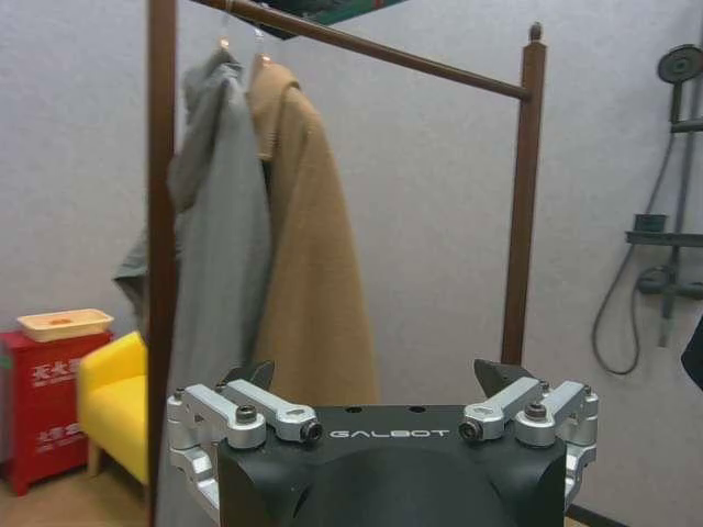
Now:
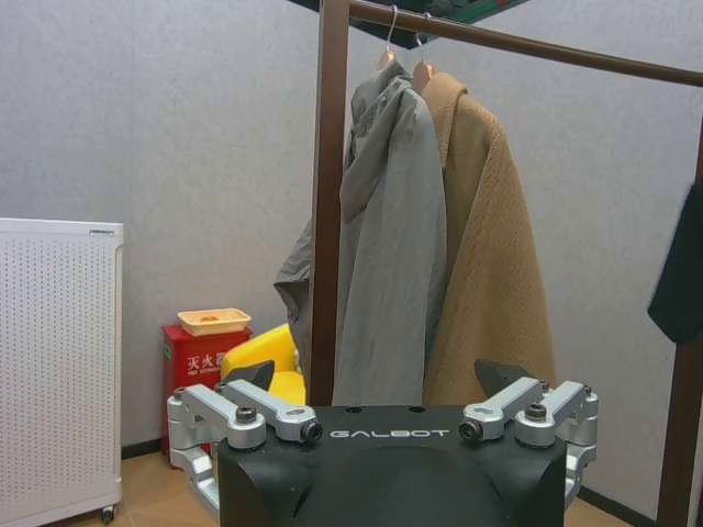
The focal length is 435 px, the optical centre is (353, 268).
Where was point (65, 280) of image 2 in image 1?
out of view
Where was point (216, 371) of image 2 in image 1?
[70, 380]
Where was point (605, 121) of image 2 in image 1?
[459, 123]
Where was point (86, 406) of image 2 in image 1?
out of view
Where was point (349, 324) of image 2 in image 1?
[181, 317]
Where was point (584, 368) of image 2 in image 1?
[446, 348]
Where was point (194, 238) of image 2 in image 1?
[38, 231]
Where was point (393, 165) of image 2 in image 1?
[217, 154]
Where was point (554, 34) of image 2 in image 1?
[415, 39]
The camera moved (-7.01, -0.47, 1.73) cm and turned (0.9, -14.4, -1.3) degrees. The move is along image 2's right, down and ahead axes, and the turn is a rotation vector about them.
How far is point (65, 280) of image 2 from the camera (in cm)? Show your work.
Same point in image 1: out of view, so can't triangulate
Depth ≈ 138.4 cm
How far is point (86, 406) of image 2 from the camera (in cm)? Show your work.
Same point in image 1: out of view, so can't triangulate
Depth ≈ 146.8 cm
